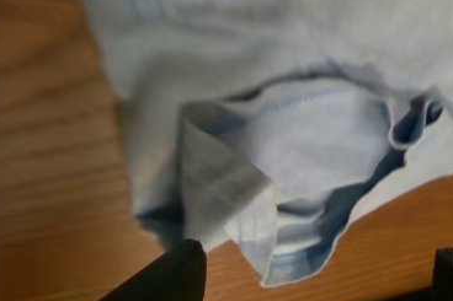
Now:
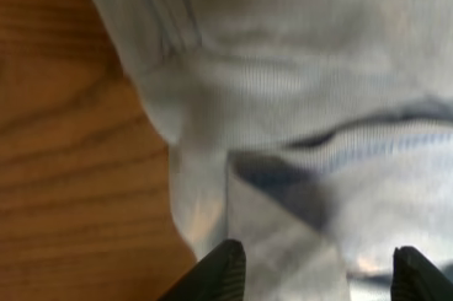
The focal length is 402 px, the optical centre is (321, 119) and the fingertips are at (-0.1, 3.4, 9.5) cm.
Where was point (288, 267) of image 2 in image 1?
[238, 199]
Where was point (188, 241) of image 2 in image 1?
[135, 184]
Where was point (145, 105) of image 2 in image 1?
[108, 65]
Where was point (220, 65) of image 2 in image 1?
[179, 33]
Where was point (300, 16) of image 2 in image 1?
out of view
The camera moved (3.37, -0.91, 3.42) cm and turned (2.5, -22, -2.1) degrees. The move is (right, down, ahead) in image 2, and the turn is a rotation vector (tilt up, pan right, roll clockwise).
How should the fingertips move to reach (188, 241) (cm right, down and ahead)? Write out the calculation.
In image 1: (135, 184)
Lens distortion: small
Corrected for the turn = (135, 184) rotated by (-2.5, 22, 2.1) degrees = (298, 192)
Disparity in x = 298 − 188 = 110 px
Pixels from centre = 298 − 321 = -23 px
Depth = (focal length × move right − pixels from centre × move ahead) / disparity = (402 × 3.37 − (-23) × 3.42) / 110 = (1354.74 − (-78.66)) / 110 = 1433.4 / 110 = 13.0 cm
Right of the camera = (x − centre x) × depth / focal length = (188 − 321) × 13.0 / 402 = -4.3 cm
Down from the camera = (y − centre y) × depth / focal length = (241 − 119) × 13.0 / 402 = 3.9 cm
From the fingertips = (right, down, depth) − fingertips = (-4.3, 3.9, 13.0) − (-0.1, 3.4, 9.5) = (-4.2, 0.5, 3.5) cm
If I closed now, would that point be between the fingertips? no
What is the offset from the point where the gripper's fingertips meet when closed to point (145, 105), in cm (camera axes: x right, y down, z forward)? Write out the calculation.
In image 1: (108, 65)
Lens distortion: small
Corrected for the turn = (108, 65) rotated by (-2.5, 22, 2.1) degrees = (281, 84)
Disparity in x = 281 − 145 = 136 px
Pixels from centre = 281 − 321 = -40 px
Depth = (focal length × move right − pixels from centre × move ahead) / disparity = (402 × 3.37 − (-40) × 3.42) / 136 = (1354.74 − (-136.8)) / 136 = 1491.54 / 136 = 11.0 cm
Right of the camera = (x − centre x) × depth / focal length = (145 − 321) × 11.0 / 402 = -4.8 cm
Down from the camera = (y − centre y) × depth / focal length = (105 − 119) × 11.0 / 402 = -0.4 cm
From the fingertips = (right, down, depth) − fingertips = (-4.8, -0.4, 11.0) − (-0.1, 3.4, 9.5) = (-4.7, -3.8, 1.5) cm
If I closed now, would that point be between the fingertips? no
